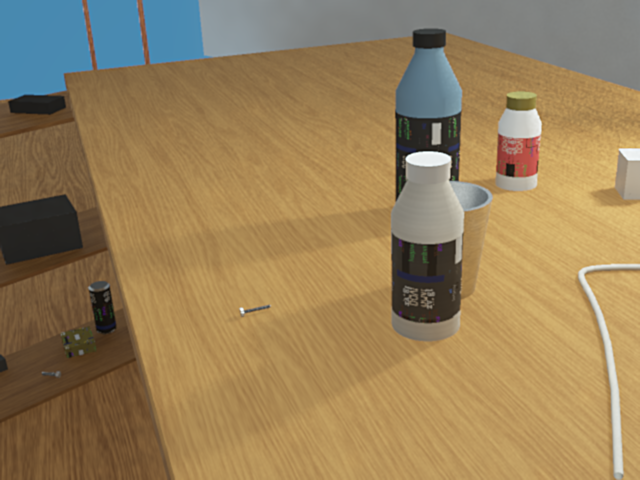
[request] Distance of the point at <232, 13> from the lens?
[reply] approximately 206.6 inches
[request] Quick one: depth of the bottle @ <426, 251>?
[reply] approximately 21.2 inches
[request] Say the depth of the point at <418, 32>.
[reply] approximately 27.9 inches
